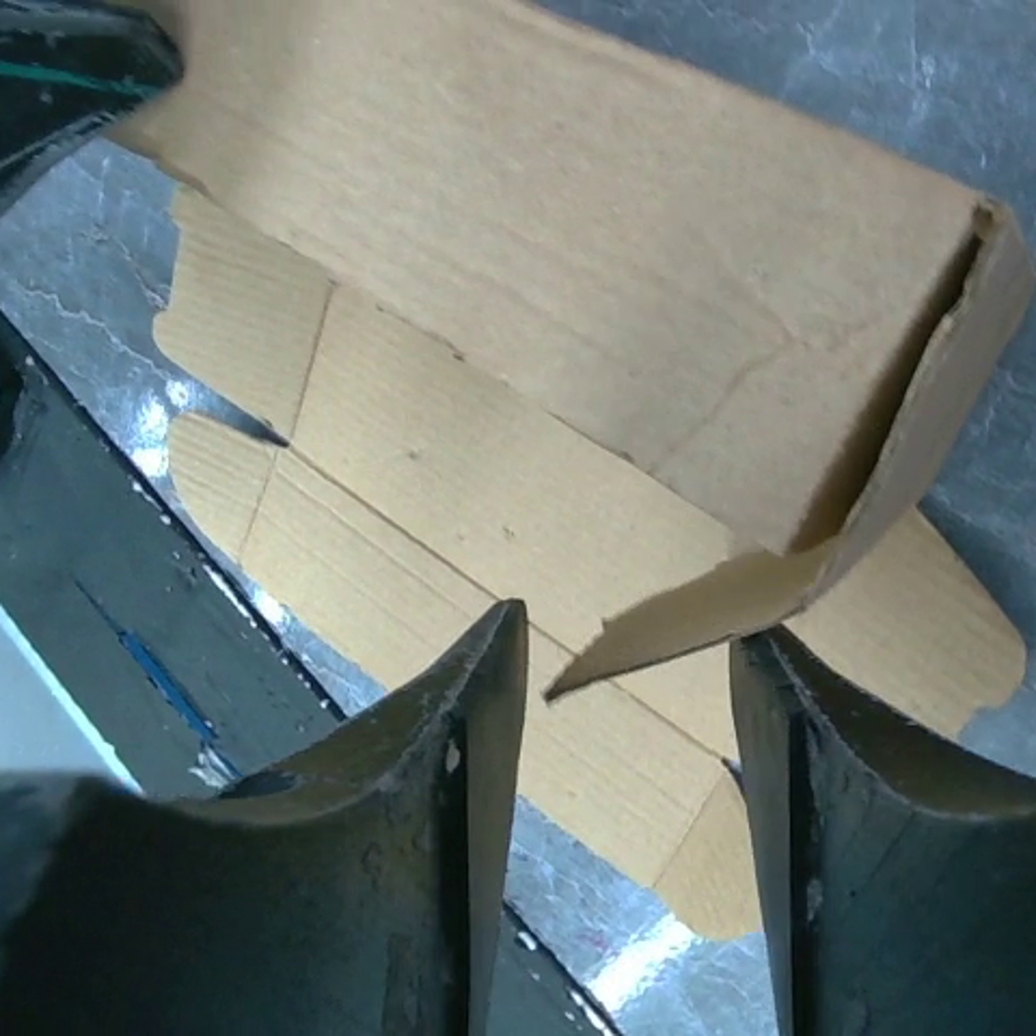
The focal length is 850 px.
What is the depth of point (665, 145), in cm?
10.9
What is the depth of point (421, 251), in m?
0.131
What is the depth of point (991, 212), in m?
0.095
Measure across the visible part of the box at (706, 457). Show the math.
Physical size ≈ 20.7 cm
Edge pixels: (180, 39), (1006, 695)
Size in pixels = √((1006 - 180)² + (695 - 39)²) = 1055 px
